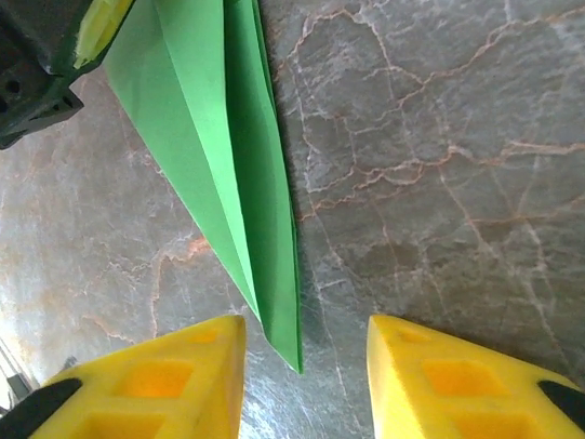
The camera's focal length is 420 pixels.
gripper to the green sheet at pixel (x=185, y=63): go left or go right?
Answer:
left
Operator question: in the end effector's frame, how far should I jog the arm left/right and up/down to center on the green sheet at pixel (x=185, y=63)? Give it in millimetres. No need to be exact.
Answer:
left 36mm; up 48mm
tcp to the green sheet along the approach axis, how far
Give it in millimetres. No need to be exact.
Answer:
58mm
